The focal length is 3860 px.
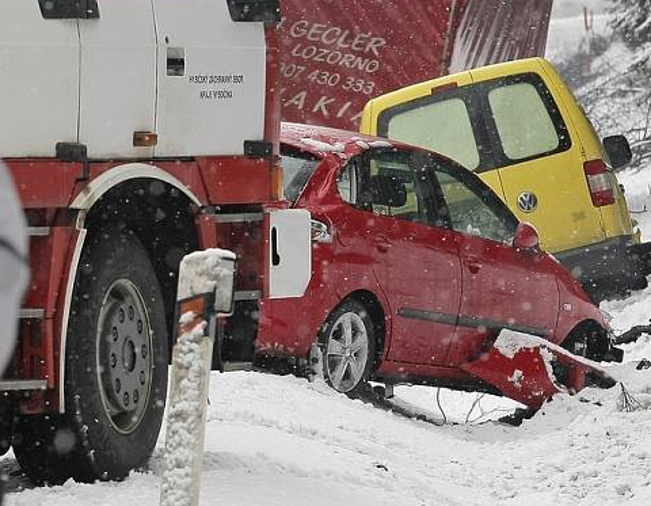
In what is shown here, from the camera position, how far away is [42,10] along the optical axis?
1592 cm

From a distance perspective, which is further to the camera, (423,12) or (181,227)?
(423,12)

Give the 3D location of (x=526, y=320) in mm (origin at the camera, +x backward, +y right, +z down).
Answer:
(-25920, 1351, 455)

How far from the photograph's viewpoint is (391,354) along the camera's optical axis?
78.2ft

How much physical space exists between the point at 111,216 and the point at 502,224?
9115 mm

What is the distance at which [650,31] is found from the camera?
2676 inches

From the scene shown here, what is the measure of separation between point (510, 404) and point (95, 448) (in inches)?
499

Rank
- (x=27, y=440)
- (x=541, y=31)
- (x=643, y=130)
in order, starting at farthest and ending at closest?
(x=643, y=130), (x=541, y=31), (x=27, y=440)

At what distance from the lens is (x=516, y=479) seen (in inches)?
826

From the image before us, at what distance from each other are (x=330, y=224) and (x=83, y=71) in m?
6.72

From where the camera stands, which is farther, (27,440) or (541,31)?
(541,31)

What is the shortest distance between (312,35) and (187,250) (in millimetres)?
19446

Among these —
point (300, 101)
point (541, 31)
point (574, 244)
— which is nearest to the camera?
point (574, 244)

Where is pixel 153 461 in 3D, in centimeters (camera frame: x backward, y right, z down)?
(-1779, -79, 96)

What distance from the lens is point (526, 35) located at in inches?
1689

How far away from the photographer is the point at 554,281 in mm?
26452

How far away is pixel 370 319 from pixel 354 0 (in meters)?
13.5

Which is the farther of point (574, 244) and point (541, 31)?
point (541, 31)

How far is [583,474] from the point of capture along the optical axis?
2062 centimetres

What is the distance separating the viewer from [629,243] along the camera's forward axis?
1276 inches

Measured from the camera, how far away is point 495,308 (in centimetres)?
2526

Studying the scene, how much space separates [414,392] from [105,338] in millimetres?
13840

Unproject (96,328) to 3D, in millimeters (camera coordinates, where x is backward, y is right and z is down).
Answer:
(-16209, -961, 319)
